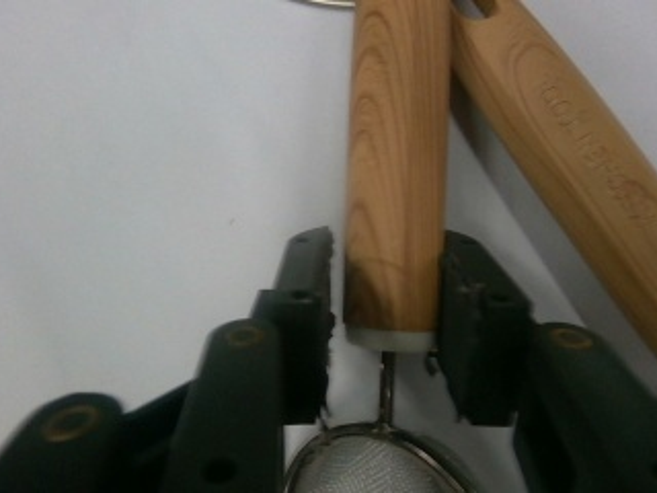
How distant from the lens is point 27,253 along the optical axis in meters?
0.14

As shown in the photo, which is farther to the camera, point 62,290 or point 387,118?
point 62,290

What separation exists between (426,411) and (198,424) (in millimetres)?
79

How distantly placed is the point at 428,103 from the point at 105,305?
0.363ft

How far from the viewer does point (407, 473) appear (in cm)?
9.0

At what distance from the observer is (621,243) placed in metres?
0.09

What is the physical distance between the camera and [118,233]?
0.14 metres

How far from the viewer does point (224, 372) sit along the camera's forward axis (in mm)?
63

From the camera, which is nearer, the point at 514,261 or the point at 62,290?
the point at 514,261

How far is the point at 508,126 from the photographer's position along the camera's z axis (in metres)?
0.10

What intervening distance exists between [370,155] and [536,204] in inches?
2.10

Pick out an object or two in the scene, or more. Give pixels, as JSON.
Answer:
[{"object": "small wire-mesh strainer", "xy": [374, 463]}]

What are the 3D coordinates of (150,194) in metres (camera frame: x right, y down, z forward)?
(-0.054, -0.016, 0.136)

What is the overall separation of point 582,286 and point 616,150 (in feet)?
0.12

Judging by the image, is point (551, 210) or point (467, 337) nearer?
point (467, 337)

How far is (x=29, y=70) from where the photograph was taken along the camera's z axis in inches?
5.78

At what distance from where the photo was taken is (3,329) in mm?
143

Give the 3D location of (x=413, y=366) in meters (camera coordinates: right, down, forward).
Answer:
(0.023, 0.032, 0.119)
